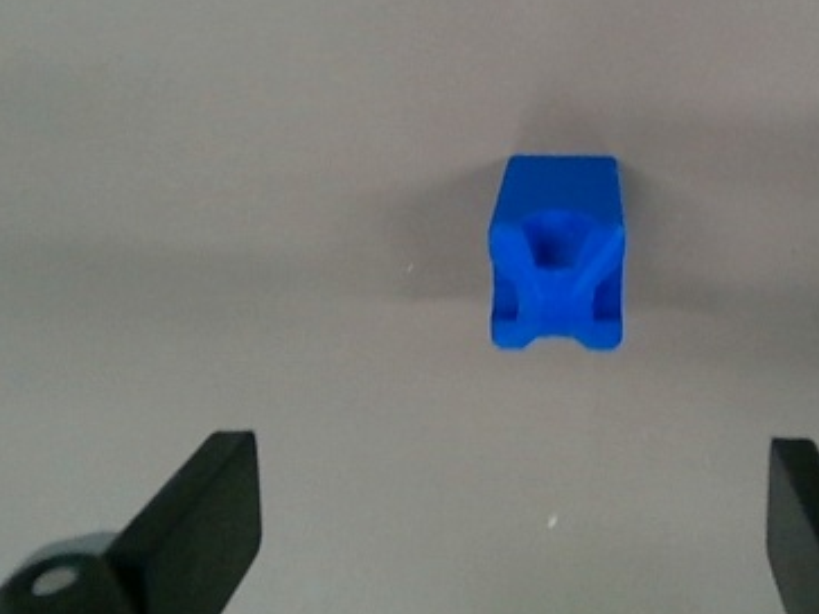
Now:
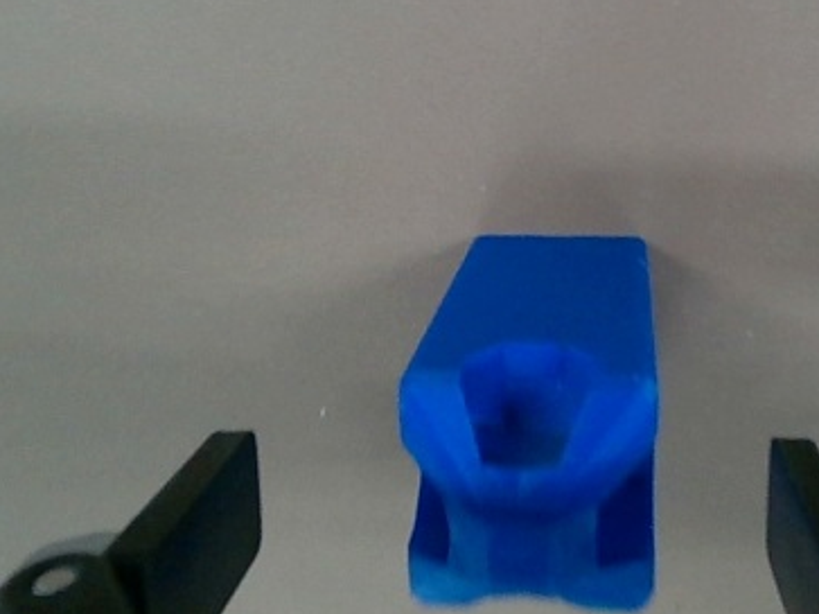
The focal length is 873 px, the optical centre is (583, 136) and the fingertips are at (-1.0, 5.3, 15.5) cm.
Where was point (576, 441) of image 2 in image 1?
[583, 257]
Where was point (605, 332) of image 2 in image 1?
[598, 205]
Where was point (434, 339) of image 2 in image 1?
[502, 208]
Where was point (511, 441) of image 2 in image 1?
[548, 259]
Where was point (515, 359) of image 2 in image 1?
[547, 219]
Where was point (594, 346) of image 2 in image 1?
[592, 212]
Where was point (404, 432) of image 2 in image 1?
[492, 252]
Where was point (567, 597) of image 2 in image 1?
[578, 335]
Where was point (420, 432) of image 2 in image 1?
[501, 252]
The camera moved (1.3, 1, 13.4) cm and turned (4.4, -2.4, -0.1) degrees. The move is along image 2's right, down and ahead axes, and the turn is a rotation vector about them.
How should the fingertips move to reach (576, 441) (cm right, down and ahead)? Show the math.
In image 1: (583, 257)
Lens distortion: small
Corrected for the turn = (583, 257) rotated by (-4.4, 2.4, 0.1) degrees = (620, 326)
Shift in y = 326 − 441 = -115 px
Pixels from centre = 326 − 136 = 190 px
Depth = (focal length × move down − pixels from centre × move ahead) / shift = (873 × 1 − 190 × 13.4) / (-115) = (873 − 2546) / (-115) = -1673 / (-115) = 14.5 cm
Right of the camera = (x − centre x) × depth / focal length = (576 − 583) × 14.5 / 873 = -0.1 cm
Down from the camera = (y − centre y) × depth / focal length = (441 − 136) × 14.5 / 873 = 5.1 cm
From the fingertips = (right, down, depth) − fingertips = (-0.1, 5.1, 14.5) − (-1.0, 5.3, 15.5) = (0.9, -0.2, -1.0) cm
Would the fingertips close on that exact spot? yes
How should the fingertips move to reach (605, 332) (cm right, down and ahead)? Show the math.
In image 1: (598, 205)
Lens distortion: small
Corrected for the turn = (598, 205) rotated by (-4.4, 2.4, 0.1) degrees = (635, 273)
Shift in y = 273 − 332 = -59 px
Pixels from centre = 273 − 136 = 137 px
Depth = (focal length × move down − pixels from centre × move ahead) / shift = (873 × 1 − 137 × 13.4) / (-59) = (873 − 1835.8) / (-59) = -962.8 / (-59) = 16.3 cm
Right of the camera = (x − centre x) × depth / focal length = (605 − 583) × 16.3 / 873 = 0.4 cm
Down from the camera = (y − centre y) × depth / focal length = (332 − 136) × 16.3 / 873 = 3.7 cm
From the fingertips = (right, down, depth) − fingertips = (0.4, 3.7, 16.3) − (-1.0, 5.3, 15.5) = (1.4, -1.6, 0.8) cm
Would the fingertips close on that exact spot? maybe
